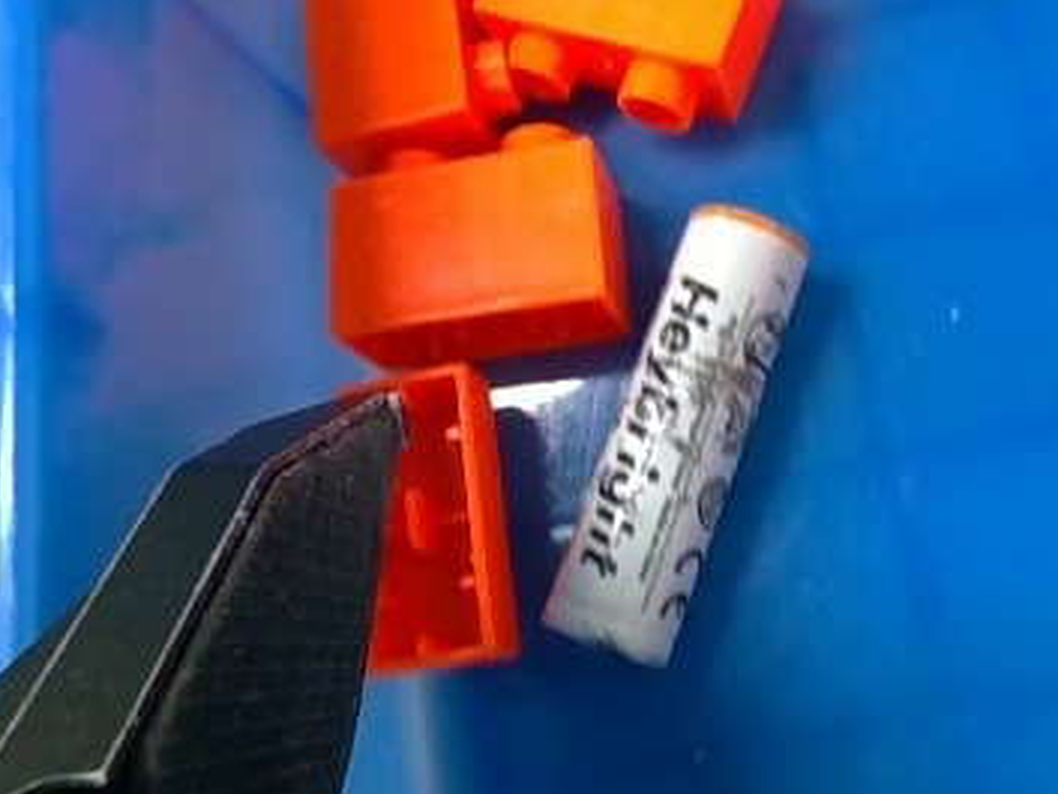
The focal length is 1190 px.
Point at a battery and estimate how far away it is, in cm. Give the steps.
Position in the image: (651, 510)
Edges: (603, 645), (755, 213)
Span in pixels = sqrt((755 - 603)^2 + (645 - 213)^2) = 458 px
True span ≈ 4.8 cm
Depth = focal length * true span / span in pixels = 1190 * 4.8 / 458 = 12.5 cm
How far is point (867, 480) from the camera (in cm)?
12.9
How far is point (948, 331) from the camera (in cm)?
13.2
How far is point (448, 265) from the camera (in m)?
0.130
